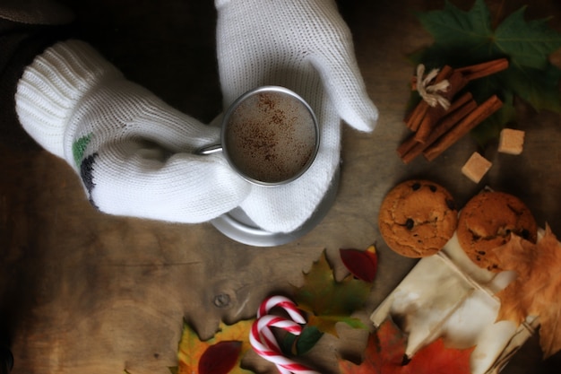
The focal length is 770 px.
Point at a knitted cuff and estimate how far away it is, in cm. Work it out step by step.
Location: (58, 91)
Endpoints: (32, 137), (86, 43)
Size in the image = √((86 − 32)² + (137 − 43)²) = 108 px
True size ≈ 8.6 cm
Depth = focal length × true size ÷ size in the image = 770 × 8.6 ÷ 108 = 61.3 cm
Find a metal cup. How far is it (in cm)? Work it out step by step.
Location: (268, 136)
Endpoints: (195, 152), (318, 126)
Size in the image = √((318 − 195)² + (152 − 126)²) = 126 px
True size ≈ 9.5 cm
Depth = focal length × true size ÷ size in the image = 770 × 9.5 ÷ 126 = 58.1 cm
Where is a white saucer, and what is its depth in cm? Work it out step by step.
Location: (269, 239)
Endpoints: (222, 233), (334, 201)
Size in the image = √((334 − 222)² + (233 − 201)²) = 116 px
True size ≈ 10.6 cm
Depth = focal length × true size ÷ size in the image = 770 × 10.6 ÷ 116 = 70.4 cm
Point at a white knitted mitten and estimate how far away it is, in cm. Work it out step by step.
Location: (124, 139)
Endpoints: (25, 71), (228, 211)
Size in the image = √((228 − 25)² + (211 − 71)²) = 247 px
True size ≈ 19.3 cm
Depth = focal length × true size ÷ size in the image = 770 × 19.3 ÷ 247 = 60.2 cm
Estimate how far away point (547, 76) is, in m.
0.695
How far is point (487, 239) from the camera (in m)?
0.680
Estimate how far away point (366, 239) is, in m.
0.708
